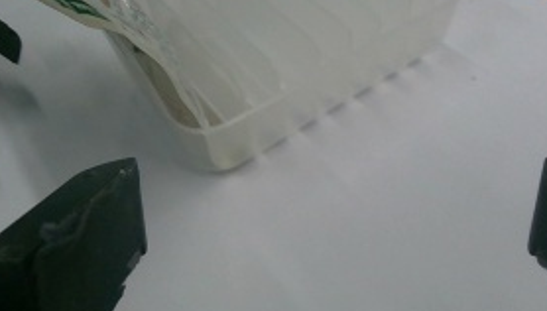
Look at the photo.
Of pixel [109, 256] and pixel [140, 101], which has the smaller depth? pixel [109, 256]
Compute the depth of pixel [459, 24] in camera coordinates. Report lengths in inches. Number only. 13.2
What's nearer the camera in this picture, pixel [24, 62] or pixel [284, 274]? pixel [284, 274]
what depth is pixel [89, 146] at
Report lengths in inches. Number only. 11.5
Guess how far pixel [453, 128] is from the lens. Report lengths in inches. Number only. 10.7
